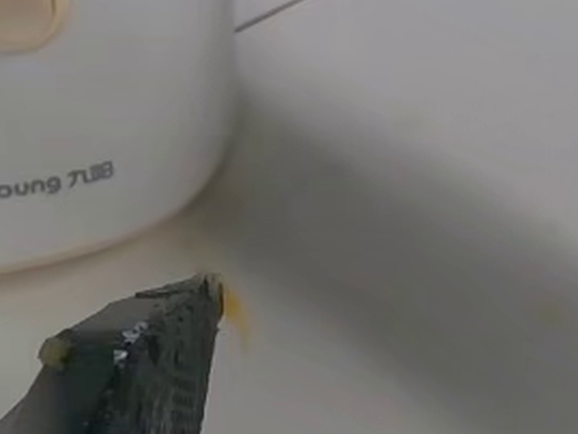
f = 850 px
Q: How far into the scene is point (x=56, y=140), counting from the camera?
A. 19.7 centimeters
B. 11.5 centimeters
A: A. 19.7 centimeters
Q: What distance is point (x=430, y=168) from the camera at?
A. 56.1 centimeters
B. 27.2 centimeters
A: B. 27.2 centimeters
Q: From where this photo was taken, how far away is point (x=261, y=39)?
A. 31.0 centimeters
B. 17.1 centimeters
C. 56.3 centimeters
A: A. 31.0 centimeters
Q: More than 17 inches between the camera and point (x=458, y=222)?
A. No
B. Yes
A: A. No
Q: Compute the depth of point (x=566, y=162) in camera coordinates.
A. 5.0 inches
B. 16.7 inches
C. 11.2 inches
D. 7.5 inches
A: C. 11.2 inches
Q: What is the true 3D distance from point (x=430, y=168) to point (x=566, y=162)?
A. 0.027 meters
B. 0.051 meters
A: B. 0.051 meters
